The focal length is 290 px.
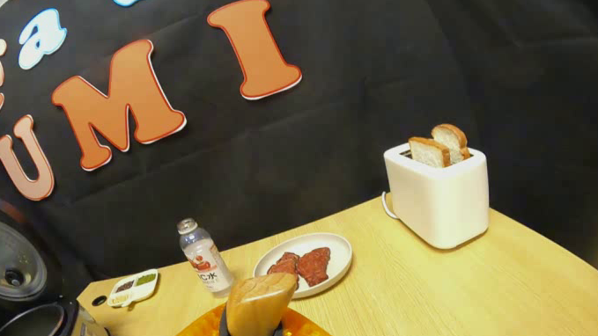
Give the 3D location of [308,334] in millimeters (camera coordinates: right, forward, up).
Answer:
(7, 101, -80)

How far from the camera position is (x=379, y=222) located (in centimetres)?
63.1

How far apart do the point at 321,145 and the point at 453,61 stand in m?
0.517

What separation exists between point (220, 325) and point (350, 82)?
709 millimetres

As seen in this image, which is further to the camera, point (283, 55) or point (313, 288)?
point (283, 55)

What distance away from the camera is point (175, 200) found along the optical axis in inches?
28.76

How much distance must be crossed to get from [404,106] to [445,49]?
0.263 meters

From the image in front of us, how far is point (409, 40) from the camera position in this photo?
0.689 meters

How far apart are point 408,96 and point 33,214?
1341mm

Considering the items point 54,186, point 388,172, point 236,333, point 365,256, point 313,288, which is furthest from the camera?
point 54,186

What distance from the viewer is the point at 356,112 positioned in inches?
28.64

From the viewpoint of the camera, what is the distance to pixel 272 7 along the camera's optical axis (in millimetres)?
634

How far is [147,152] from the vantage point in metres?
0.685

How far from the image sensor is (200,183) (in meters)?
0.728

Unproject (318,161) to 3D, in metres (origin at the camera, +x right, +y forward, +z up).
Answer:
(0.052, 0.751, 0.020)

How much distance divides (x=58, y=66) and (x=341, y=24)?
0.842 m

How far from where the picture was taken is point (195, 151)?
27.75 inches

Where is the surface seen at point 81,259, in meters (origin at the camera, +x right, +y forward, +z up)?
(-0.783, 0.756, -0.380)

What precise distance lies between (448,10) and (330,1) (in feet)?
1.146

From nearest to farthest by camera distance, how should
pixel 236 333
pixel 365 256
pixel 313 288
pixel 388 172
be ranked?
pixel 236 333, pixel 313 288, pixel 365 256, pixel 388 172

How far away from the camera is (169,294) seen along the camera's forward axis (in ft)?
1.884

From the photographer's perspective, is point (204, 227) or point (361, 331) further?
point (204, 227)

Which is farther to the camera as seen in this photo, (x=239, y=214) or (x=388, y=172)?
(x=239, y=214)
